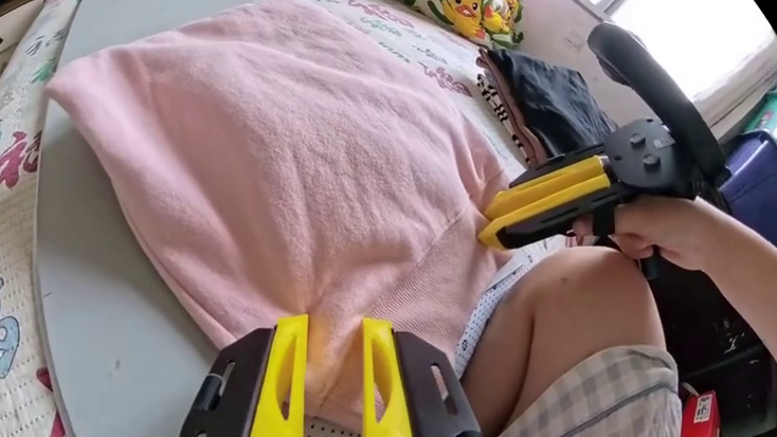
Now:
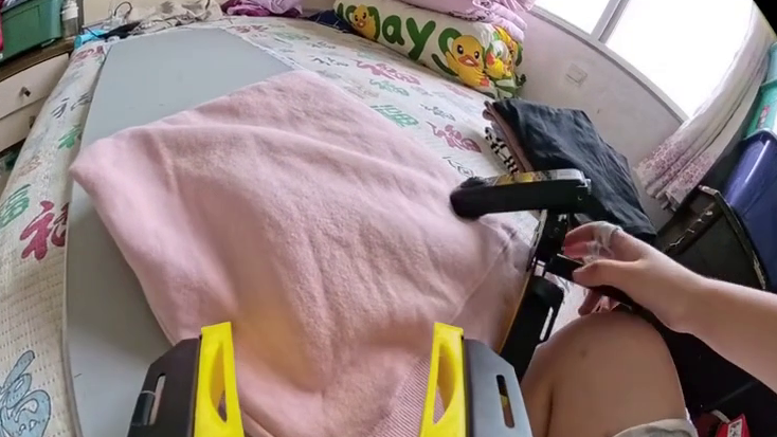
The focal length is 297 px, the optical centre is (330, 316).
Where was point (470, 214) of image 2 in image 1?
moved
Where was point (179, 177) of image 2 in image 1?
[157, 94]
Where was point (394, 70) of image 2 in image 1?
[387, 12]
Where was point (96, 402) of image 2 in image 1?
[68, 322]
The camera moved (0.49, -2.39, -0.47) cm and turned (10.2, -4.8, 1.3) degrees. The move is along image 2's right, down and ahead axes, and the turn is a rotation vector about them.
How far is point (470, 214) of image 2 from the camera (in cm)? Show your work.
In image 1: it moved, so can't triangulate
Estimated depth ≈ 22.6 cm
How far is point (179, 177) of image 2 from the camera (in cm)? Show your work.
In image 1: (157, 94)
Lens distortion: too large to triangulate
Estimated depth ≈ 20.0 cm
